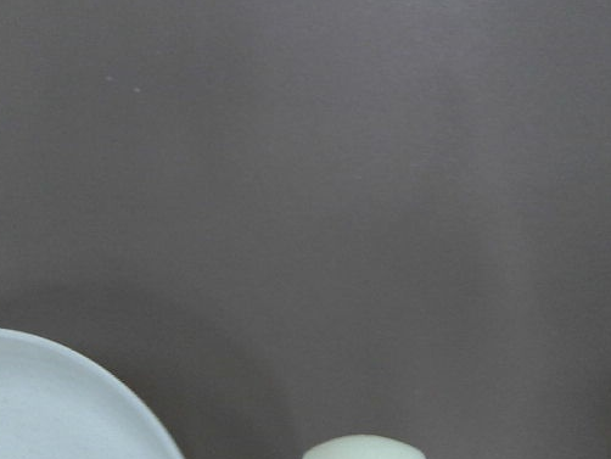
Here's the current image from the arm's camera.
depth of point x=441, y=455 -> 234 millimeters
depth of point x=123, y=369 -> 251 millimeters
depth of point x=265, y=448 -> 240 millimeters
